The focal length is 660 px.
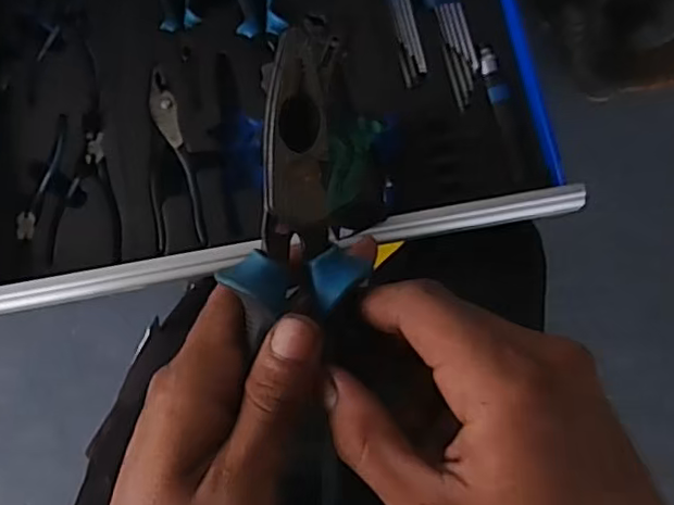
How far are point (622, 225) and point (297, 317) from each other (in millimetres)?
1769

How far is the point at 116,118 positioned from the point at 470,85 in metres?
0.381

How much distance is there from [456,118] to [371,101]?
0.301 ft

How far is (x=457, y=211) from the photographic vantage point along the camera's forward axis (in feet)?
2.153

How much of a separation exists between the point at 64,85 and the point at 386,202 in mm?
371

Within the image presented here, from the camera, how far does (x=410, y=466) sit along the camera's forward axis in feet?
0.749

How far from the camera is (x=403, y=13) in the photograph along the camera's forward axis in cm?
74.5

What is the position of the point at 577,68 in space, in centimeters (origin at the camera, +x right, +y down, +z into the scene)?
(52.4, -40.5, 154.2)

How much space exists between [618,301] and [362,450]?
1795 mm

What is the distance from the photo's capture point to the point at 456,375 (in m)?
0.216

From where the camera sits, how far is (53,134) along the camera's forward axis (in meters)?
0.679

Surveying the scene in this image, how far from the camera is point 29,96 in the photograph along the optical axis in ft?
2.248

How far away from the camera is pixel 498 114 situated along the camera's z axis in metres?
0.723

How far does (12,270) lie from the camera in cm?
62.8

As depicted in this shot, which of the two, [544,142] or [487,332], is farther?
[544,142]

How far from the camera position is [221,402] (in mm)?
238

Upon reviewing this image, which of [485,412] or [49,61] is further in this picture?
[49,61]

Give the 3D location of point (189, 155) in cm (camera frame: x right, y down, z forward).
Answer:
(-15.8, -10.2, 68.7)

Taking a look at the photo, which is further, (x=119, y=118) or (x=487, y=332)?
(x=119, y=118)

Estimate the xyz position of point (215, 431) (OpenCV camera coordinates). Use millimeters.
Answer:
(-45, 65, 233)

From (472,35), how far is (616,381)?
1415 millimetres
